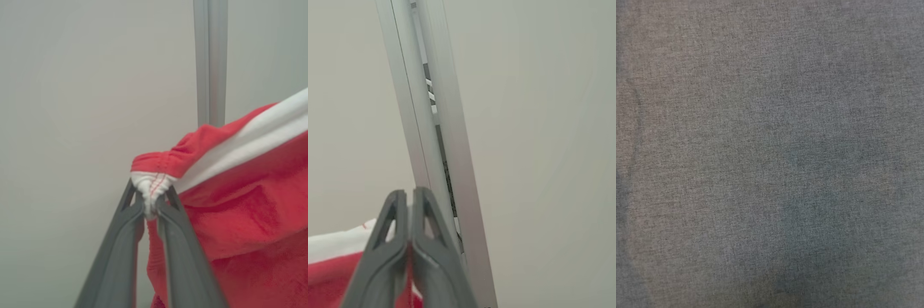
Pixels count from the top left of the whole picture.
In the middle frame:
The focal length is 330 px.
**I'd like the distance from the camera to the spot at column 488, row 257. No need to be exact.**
Depth: 40 cm.

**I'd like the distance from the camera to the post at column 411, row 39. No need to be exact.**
Depth: 35 cm.

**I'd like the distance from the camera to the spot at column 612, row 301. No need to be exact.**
Depth: 39 cm.

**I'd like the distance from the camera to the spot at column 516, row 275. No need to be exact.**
Depth: 40 cm.

